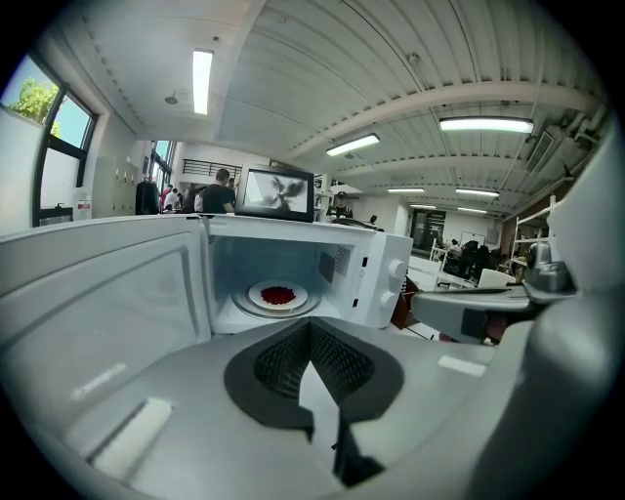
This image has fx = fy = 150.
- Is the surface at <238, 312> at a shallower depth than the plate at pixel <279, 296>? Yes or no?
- Yes
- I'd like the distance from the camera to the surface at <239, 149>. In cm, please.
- 289.4 cm
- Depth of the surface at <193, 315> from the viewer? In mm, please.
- 182 mm
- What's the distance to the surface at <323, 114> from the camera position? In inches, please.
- 77.3 in
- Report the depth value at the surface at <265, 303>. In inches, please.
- 12.9 in
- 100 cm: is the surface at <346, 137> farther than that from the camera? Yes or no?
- Yes
